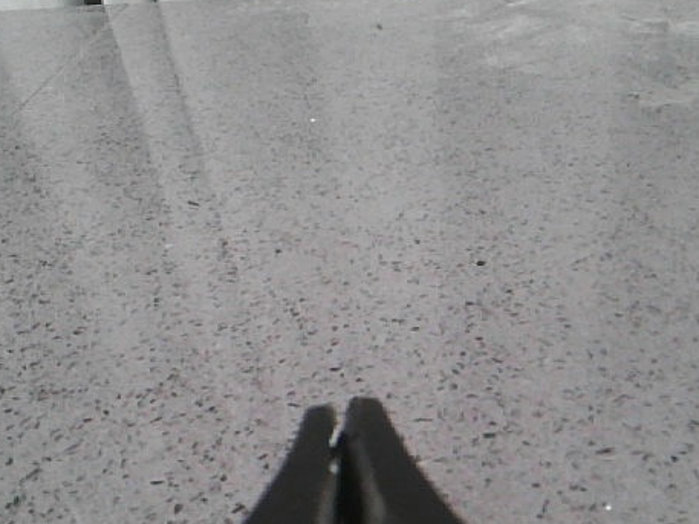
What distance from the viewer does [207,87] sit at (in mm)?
440

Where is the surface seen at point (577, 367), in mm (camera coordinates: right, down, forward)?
(65, 30, 218)

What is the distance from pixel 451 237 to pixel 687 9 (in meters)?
0.327

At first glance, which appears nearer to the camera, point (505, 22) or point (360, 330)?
point (360, 330)

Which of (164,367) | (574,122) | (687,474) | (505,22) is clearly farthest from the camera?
(505,22)

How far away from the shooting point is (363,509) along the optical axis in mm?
85

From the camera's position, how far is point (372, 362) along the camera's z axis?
0.225m

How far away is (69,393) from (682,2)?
0.481 meters

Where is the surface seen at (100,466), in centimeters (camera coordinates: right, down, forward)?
(-6.5, 5.3, 19.8)

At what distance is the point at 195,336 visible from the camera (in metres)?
0.241

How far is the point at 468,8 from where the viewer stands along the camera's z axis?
545 millimetres

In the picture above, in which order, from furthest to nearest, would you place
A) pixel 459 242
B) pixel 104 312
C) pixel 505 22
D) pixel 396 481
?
pixel 505 22
pixel 459 242
pixel 104 312
pixel 396 481

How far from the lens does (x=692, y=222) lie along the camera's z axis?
28.0 centimetres

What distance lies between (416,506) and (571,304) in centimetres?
17.3

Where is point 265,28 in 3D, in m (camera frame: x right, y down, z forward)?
(-0.060, -0.167, 0.536)

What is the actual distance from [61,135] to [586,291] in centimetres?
27.9

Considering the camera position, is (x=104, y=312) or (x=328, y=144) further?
(x=328, y=144)

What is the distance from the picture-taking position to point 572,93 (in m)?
0.393

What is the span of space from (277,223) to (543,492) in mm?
156

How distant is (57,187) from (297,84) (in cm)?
15.5

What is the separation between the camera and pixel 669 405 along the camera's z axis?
0.667ft

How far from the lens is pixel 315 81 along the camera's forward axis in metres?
0.436

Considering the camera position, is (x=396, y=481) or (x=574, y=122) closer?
(x=396, y=481)
